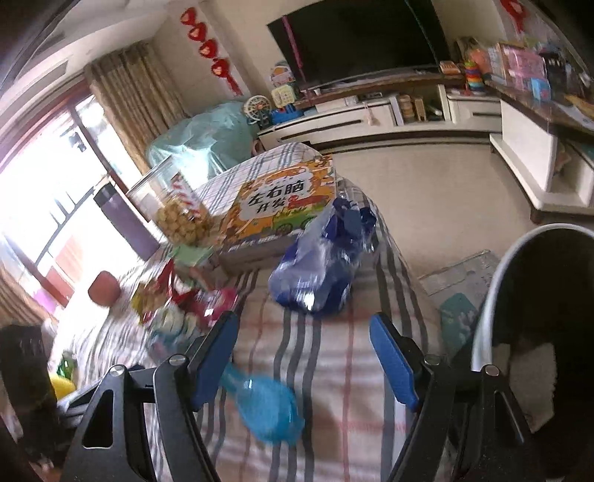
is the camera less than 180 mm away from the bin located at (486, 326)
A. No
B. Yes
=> B
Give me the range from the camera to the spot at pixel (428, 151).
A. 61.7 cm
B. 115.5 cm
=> B
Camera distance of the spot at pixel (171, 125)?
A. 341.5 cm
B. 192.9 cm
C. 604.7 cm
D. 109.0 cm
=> B
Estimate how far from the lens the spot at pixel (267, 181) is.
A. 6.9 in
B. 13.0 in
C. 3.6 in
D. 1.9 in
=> B
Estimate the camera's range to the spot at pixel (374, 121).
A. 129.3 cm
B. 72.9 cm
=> A
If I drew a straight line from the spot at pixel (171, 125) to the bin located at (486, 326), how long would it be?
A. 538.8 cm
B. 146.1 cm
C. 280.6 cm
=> C
